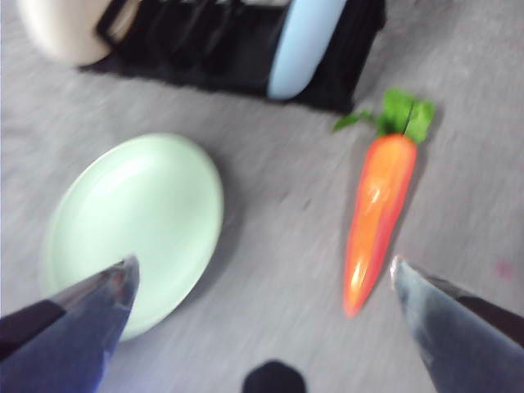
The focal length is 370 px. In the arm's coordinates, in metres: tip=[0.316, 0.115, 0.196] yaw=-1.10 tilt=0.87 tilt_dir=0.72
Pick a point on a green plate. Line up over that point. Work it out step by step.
Green plate: pixel (148, 201)
Going straight down, the gripper lands at: (332, 329)
Gap right in the image ≈ -0.187 m
Gap up in the image ≈ 0.133 m
Image right, in the arm's axes = (cos(yaw), sin(yaw)) = (cos(-1.10), sin(-1.10)) = (0.454, -0.891)
Image up, in the arm's axes = (-sin(yaw), cos(yaw)) = (0.891, 0.454)
Move = gap right × image right + gap up × image up = -0.187 × (0.454, -0.891) + 0.133 × (0.891, 0.454) = (0.034, 0.227) m
New position = tip + move = (0.316, 0.115) + (0.034, 0.227) = (0.350, 0.342) m
Distance to move = √(0.034² + 0.227²) = 0.230 m
Already lined up (within 0.02 m)? 0.230 ≥ 0.02, so no
